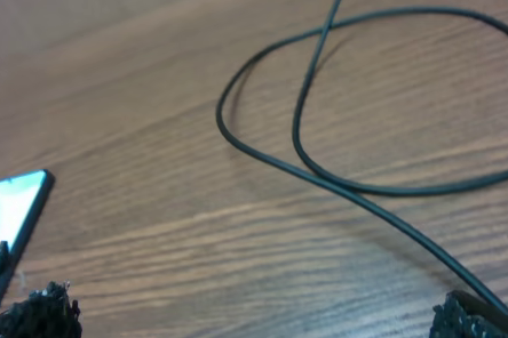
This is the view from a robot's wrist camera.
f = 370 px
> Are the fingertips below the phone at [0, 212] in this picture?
Yes.
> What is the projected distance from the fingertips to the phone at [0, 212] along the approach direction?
Around 16.9 centimeters.
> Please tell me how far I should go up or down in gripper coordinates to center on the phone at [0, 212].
7.4 centimeters down.
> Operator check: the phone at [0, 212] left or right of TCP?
Left.
